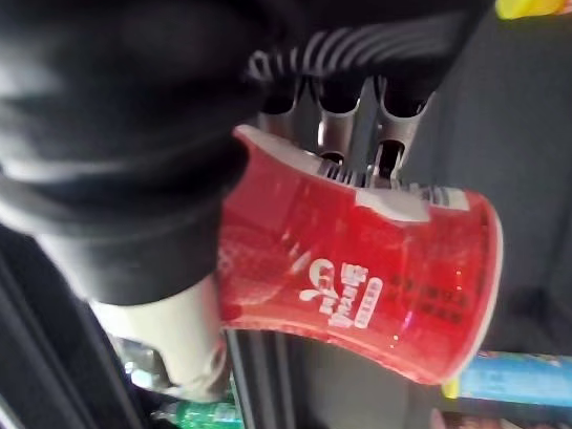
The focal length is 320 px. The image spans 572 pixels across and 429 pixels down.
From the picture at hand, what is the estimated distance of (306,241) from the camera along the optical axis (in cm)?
9.2

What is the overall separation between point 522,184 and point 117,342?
528 mm

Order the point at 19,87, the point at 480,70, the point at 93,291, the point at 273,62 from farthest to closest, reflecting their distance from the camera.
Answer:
the point at 480,70
the point at 273,62
the point at 93,291
the point at 19,87

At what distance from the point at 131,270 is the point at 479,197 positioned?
10.1cm

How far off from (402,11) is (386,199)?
0.048m

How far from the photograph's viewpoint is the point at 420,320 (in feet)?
0.293

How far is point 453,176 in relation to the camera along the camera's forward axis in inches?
17.99

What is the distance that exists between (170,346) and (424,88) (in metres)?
0.100

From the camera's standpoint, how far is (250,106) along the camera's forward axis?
0.202 feet

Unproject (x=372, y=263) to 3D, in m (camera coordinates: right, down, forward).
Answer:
(0.025, 0.014, 0.091)

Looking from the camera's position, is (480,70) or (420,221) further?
(480,70)

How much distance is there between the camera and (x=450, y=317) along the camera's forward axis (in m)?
0.088

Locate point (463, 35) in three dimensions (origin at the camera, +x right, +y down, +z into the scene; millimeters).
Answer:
(40, -41, 74)

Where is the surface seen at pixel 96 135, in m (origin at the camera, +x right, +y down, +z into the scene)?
(-0.027, -0.011, 0.045)

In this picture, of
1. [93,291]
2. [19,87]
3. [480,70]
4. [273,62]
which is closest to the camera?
[19,87]

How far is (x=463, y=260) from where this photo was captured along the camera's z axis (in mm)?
89

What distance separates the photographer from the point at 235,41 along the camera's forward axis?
0.053m

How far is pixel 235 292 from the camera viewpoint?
8.8cm

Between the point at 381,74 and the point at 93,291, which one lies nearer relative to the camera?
the point at 93,291

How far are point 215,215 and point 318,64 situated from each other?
4.7cm

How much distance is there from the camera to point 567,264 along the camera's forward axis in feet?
1.585

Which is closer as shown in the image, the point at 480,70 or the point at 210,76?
the point at 210,76

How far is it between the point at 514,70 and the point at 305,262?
43.6cm
